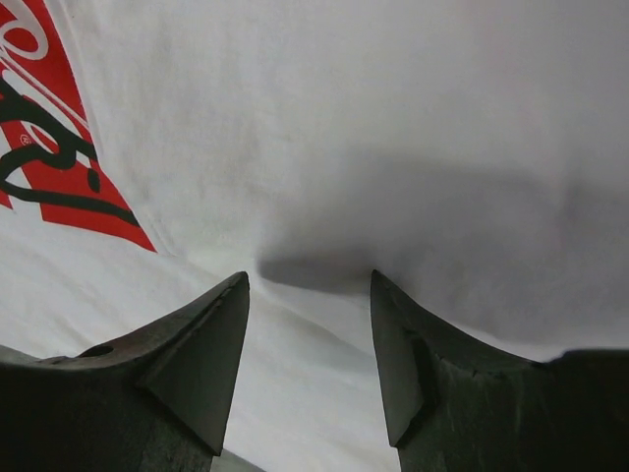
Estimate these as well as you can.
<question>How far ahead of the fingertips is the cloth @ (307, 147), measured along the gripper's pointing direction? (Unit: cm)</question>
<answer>2.7</answer>
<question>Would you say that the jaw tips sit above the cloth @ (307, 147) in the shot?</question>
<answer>No</answer>
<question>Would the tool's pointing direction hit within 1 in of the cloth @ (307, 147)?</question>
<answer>No</answer>
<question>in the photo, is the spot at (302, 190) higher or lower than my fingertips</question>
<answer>Higher</answer>
